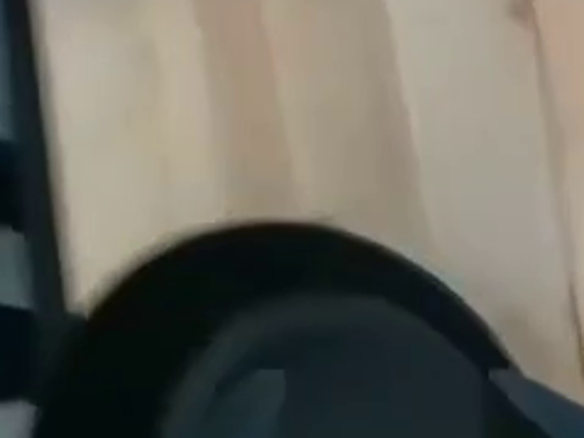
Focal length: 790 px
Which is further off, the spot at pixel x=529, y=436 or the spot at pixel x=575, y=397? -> the spot at pixel x=575, y=397
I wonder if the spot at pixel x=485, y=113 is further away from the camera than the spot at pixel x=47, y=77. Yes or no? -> no
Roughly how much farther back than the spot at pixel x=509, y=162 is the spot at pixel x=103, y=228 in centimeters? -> approximately 5.5 centimeters
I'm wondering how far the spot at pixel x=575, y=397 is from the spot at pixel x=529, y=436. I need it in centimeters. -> approximately 14.5 centimeters
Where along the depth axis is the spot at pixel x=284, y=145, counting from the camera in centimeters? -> approximately 26.9 centimeters
